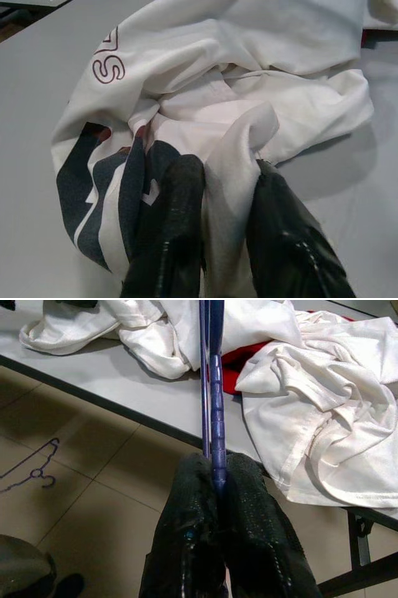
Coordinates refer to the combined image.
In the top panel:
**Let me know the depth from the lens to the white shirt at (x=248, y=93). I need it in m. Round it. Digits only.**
0.18

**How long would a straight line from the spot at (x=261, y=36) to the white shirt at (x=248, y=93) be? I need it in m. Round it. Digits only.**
0.04

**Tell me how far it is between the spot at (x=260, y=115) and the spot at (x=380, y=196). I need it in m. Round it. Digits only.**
0.09

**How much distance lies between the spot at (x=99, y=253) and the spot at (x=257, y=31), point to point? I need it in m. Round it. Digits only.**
0.15

